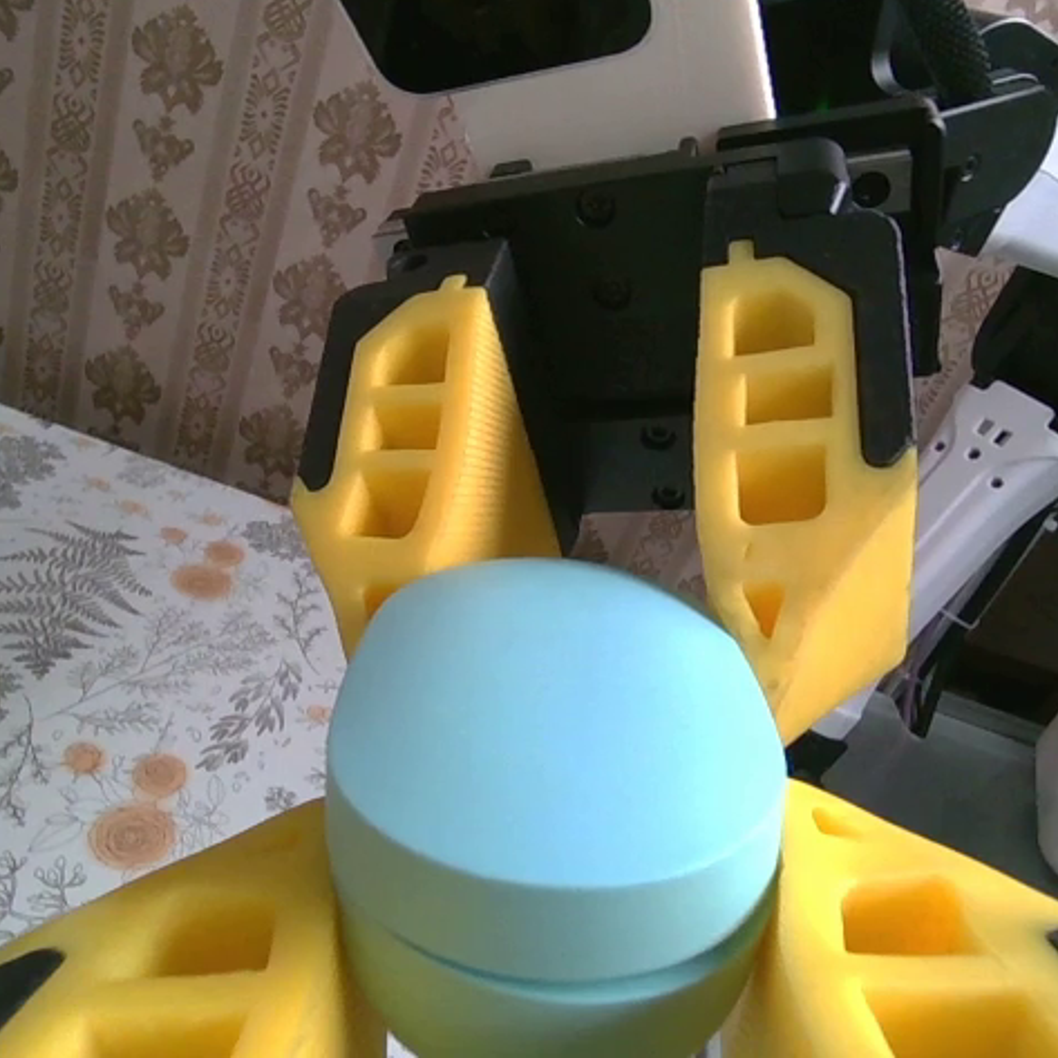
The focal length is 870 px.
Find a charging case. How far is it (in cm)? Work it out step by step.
Pixel: (560, 768)
Edges: (327, 808), (781, 808)
Apparent span = 781 - 327 = 454 px
Physical span ≈ 3.6 cm
Depth = focal length × physical span / apparent span = 870 × 3.6 / 454 = 6.9 cm
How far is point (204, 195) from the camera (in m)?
0.68
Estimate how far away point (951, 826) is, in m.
0.69
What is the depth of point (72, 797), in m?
0.43
